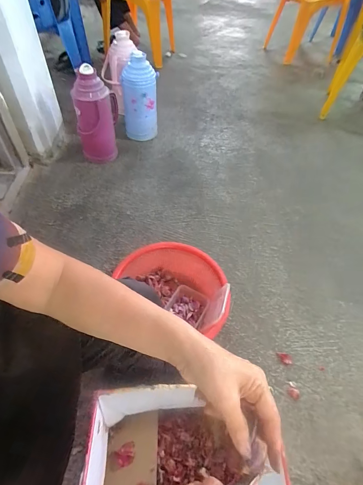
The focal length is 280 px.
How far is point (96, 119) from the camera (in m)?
1.17
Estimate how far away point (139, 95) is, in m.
1.31
